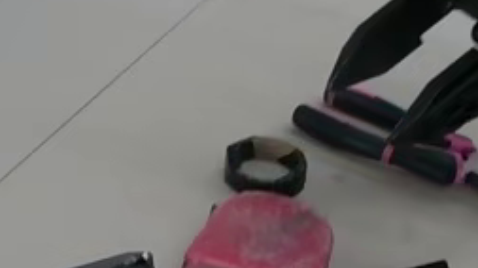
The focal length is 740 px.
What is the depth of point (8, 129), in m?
0.393
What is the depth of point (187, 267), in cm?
32.4
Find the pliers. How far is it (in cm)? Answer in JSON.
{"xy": [452, 161], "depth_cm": 41.7}
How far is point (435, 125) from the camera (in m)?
0.357
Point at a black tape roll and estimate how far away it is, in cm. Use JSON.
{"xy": [250, 148], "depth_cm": 40.1}
